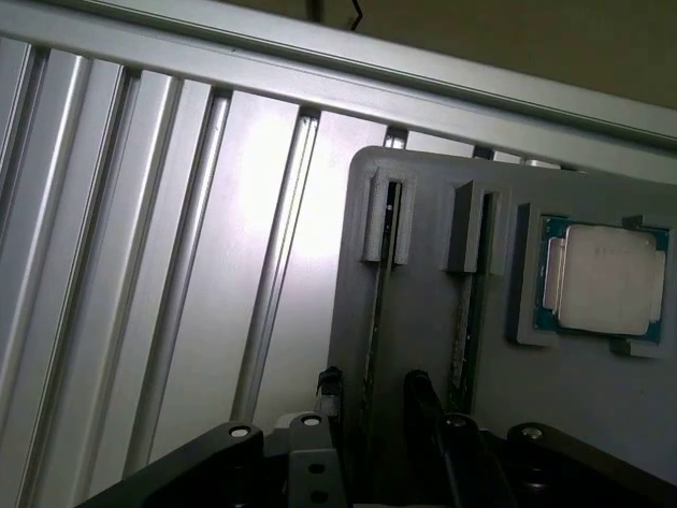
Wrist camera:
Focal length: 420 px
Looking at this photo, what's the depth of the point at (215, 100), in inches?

7.4 in

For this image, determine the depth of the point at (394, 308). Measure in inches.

6.9 in

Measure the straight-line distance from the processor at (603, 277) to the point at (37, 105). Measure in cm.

24.8 cm

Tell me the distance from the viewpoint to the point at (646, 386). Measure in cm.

17.8 cm

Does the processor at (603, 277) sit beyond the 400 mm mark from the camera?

no

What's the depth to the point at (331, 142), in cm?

18.5 cm

